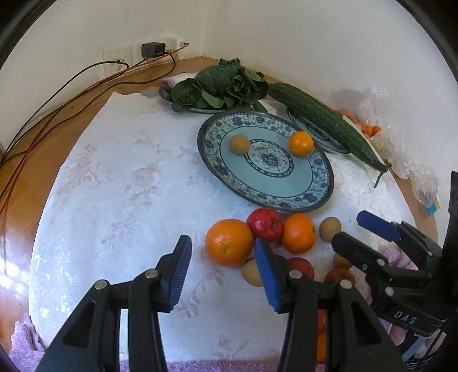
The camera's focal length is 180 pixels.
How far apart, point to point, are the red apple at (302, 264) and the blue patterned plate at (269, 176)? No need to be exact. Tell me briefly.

Close to 11 centimetres.

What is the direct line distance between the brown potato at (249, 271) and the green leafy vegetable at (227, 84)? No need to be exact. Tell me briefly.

Somewhere around 24 centimetres.

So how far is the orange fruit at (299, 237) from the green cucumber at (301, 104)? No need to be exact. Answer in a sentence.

The distance is about 25 centimetres.

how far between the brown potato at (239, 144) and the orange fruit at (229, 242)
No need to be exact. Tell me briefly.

About 12 centimetres apart.

